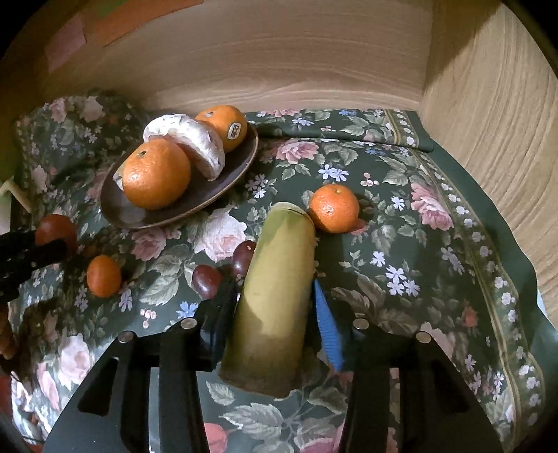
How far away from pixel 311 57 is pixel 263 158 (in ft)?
0.530

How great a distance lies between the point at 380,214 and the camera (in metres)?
0.156

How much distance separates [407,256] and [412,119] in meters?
0.218

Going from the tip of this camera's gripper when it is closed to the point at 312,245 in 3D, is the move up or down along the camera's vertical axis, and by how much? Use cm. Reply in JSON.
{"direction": "up", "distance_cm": 2.7}

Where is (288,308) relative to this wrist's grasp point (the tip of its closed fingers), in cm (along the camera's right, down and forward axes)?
(0.5, -0.1, -3.9)

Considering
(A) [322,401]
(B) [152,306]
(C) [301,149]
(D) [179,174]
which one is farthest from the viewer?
(C) [301,149]

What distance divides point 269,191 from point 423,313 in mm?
148

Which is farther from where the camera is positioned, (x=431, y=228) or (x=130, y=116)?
(x=130, y=116)

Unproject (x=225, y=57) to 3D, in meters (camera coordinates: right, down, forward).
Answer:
(-0.066, -0.230, 0.214)

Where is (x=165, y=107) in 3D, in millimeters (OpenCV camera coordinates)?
(-175, -196, 274)

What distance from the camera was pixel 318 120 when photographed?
240 millimetres

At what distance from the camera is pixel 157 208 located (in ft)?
0.515

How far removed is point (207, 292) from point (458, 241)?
188 millimetres

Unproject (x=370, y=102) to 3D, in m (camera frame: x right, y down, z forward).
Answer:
(0.137, -0.180, 0.245)

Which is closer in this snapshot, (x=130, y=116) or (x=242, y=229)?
(x=242, y=229)

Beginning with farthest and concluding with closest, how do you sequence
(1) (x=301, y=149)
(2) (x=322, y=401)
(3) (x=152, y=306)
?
(1) (x=301, y=149) → (3) (x=152, y=306) → (2) (x=322, y=401)

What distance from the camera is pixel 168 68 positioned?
0.220 m

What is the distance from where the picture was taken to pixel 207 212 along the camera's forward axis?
16.8 cm

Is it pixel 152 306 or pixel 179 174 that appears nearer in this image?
pixel 152 306

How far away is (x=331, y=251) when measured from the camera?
0.142 m

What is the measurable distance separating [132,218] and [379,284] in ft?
0.641

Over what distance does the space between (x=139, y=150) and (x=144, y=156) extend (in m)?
0.012

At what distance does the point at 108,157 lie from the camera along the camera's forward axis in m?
0.238

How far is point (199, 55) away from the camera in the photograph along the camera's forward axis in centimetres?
20.9

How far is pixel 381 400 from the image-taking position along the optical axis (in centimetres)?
4.0

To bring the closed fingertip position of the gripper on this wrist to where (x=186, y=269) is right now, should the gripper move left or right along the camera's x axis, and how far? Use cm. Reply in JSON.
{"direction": "left", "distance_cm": 6.1}

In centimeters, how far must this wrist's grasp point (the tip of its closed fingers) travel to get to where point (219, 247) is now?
5.0
